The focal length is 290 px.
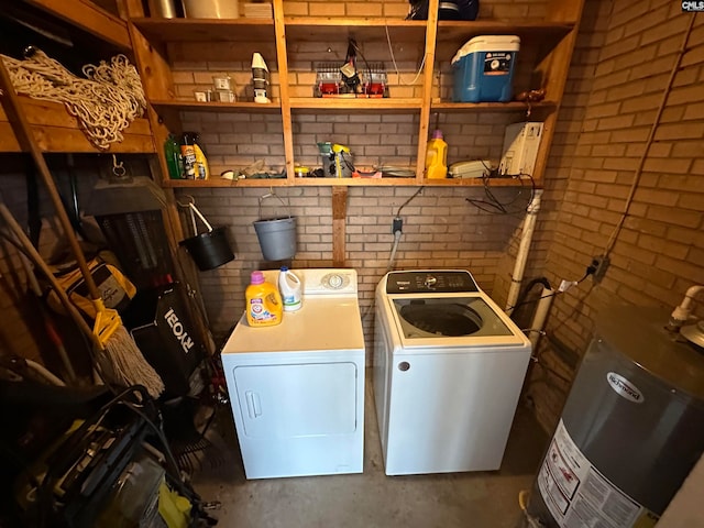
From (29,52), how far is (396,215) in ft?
5.83

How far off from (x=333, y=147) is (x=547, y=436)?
2190mm

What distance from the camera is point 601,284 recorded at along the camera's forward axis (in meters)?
1.44

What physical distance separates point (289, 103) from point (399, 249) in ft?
3.65

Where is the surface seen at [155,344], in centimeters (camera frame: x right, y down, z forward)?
(-92, 38, 137)

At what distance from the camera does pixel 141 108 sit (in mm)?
1415

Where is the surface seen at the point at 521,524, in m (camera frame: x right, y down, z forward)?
(0.75, 1.15, 1.29)

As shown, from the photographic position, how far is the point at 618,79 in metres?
1.36

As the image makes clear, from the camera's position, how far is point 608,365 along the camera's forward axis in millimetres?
827

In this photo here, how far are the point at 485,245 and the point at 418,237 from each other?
18.9 inches

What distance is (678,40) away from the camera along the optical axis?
1.11 metres

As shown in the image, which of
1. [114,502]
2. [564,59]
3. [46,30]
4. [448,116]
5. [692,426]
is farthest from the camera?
[448,116]

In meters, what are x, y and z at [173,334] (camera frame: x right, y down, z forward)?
(-0.88, 0.35, 1.43)

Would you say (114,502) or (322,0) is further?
(322,0)

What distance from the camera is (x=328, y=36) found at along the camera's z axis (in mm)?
1517

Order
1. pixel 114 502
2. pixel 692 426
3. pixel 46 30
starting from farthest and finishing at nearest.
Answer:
pixel 46 30 > pixel 114 502 > pixel 692 426

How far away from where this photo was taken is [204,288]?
6.83 ft

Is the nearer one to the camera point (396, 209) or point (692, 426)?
point (692, 426)

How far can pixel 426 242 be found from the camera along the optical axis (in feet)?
6.62

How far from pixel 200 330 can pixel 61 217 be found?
97 cm

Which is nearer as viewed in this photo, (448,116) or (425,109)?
(425,109)

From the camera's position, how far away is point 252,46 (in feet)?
5.21

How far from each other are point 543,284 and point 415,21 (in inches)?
62.4
